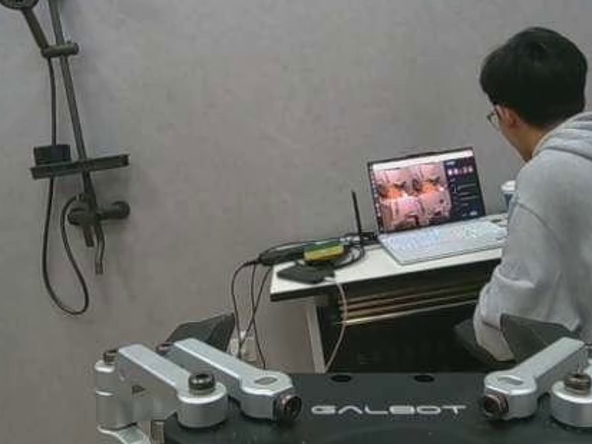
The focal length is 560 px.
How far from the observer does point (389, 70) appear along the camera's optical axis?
1.86 m

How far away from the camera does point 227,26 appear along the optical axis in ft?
6.04

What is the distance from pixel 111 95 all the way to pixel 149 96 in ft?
0.41

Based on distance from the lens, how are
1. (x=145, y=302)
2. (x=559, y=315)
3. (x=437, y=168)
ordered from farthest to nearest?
(x=145, y=302) > (x=437, y=168) > (x=559, y=315)

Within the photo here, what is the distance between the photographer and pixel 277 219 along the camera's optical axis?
6.427 ft

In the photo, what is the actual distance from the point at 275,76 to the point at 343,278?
0.77m

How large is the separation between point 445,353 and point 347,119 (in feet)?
2.75

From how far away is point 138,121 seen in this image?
1901 millimetres

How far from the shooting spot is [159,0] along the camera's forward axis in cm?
182.9

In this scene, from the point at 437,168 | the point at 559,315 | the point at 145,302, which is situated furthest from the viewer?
the point at 145,302

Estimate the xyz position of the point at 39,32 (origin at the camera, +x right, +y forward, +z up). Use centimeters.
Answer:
(-78.5, 176.1, 58.7)

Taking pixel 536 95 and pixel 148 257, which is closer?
pixel 536 95

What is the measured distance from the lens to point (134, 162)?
6.320 ft

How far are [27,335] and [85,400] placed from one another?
0.983ft

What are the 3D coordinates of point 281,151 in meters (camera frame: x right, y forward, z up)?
(-0.045, 1.916, 0.243)

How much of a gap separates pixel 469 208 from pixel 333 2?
0.81m

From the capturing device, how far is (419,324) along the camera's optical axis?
179.5 centimetres

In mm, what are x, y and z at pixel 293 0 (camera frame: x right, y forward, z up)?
(-8, 1823, 731)

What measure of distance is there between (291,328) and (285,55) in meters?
0.94

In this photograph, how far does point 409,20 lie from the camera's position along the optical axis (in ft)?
6.00

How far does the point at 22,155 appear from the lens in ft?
6.31

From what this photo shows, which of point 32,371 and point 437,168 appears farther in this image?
point 32,371
